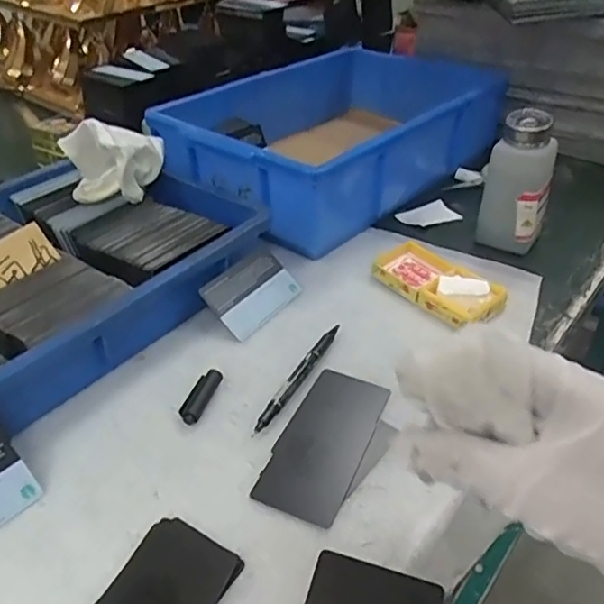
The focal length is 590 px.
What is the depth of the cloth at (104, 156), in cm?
54.4
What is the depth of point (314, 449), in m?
0.393
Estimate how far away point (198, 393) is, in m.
0.416
